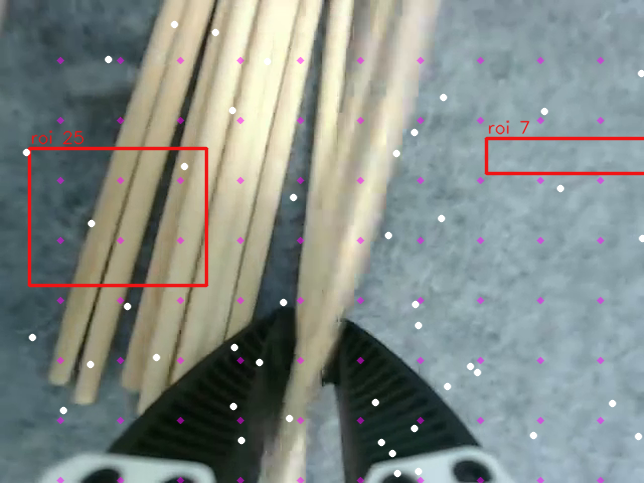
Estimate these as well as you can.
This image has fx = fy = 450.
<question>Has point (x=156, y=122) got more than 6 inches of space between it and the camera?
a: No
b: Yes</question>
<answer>a</answer>
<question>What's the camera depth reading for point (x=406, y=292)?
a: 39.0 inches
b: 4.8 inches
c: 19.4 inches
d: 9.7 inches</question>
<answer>b</answer>
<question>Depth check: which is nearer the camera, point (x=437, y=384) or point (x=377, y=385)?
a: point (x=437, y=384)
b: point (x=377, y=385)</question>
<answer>b</answer>
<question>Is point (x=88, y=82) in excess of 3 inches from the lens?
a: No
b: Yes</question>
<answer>b</answer>
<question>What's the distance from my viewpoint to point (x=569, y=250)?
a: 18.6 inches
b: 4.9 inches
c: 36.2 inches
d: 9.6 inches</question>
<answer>b</answer>
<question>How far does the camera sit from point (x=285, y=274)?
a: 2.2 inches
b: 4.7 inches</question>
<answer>b</answer>
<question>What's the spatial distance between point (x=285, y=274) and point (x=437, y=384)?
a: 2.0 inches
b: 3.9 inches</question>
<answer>a</answer>
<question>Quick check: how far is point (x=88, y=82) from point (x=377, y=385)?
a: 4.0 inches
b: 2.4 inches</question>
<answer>a</answer>
